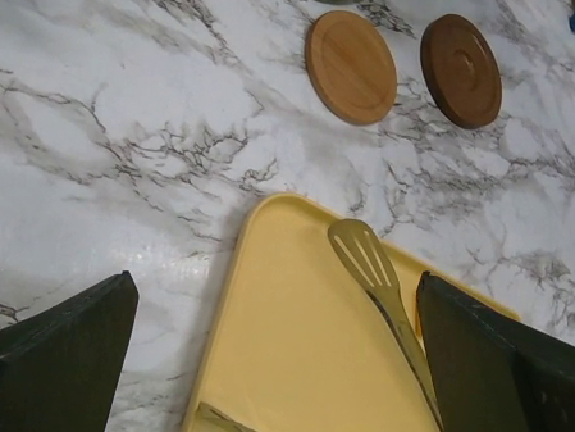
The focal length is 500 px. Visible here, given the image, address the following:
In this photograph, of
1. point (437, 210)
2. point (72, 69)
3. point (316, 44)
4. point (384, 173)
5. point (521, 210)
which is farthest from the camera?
point (521, 210)

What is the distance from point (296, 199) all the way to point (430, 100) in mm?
196

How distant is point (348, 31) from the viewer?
1.274 feet

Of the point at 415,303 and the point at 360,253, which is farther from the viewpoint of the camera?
the point at 415,303

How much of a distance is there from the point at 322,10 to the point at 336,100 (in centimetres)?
7.5

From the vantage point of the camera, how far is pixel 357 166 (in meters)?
0.378

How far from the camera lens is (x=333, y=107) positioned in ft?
1.205

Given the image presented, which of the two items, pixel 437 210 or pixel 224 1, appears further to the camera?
pixel 437 210

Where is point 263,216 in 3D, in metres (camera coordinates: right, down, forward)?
(-0.015, 0.000, 0.317)

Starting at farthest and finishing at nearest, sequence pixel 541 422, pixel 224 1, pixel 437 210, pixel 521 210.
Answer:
pixel 521 210, pixel 437 210, pixel 224 1, pixel 541 422

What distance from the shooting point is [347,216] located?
0.364 m

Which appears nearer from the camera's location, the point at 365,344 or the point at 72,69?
the point at 72,69

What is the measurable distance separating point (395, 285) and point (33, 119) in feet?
0.787

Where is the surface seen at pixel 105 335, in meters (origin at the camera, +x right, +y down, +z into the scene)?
(-0.047, 0.031, 0.128)

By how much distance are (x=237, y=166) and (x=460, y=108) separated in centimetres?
24.1

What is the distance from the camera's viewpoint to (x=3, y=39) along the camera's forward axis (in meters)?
0.251

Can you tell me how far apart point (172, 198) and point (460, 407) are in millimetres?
212

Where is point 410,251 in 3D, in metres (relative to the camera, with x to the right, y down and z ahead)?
(0.098, 0.028, 0.396)

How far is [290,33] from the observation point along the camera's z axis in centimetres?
36.1

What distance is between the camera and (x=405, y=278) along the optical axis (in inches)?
15.01

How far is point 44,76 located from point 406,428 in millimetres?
323

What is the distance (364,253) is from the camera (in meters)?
0.342

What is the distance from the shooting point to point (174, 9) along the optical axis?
31.0 centimetres
